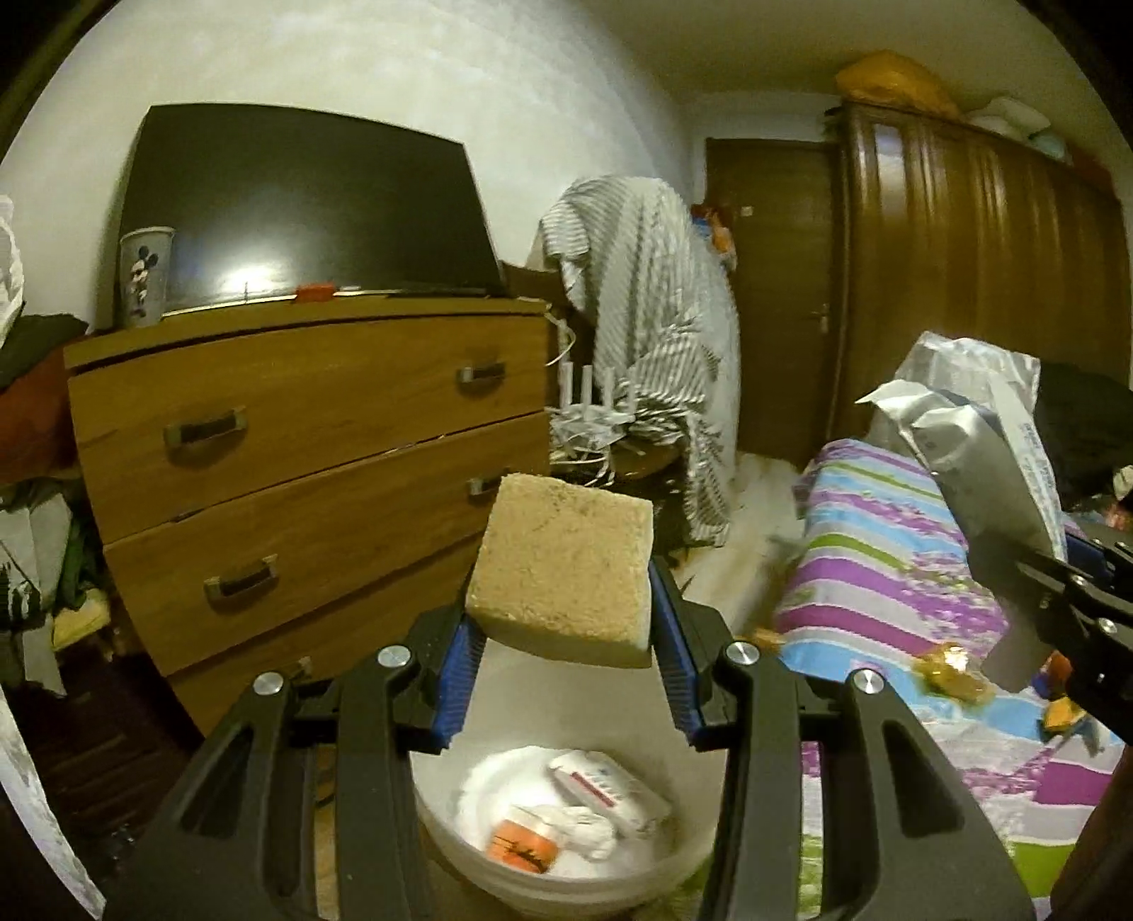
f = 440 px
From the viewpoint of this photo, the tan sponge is 9.1 cm away.
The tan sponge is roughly 3.8 cm across.
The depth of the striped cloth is 125.9 cm.
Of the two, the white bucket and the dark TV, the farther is the dark TV.
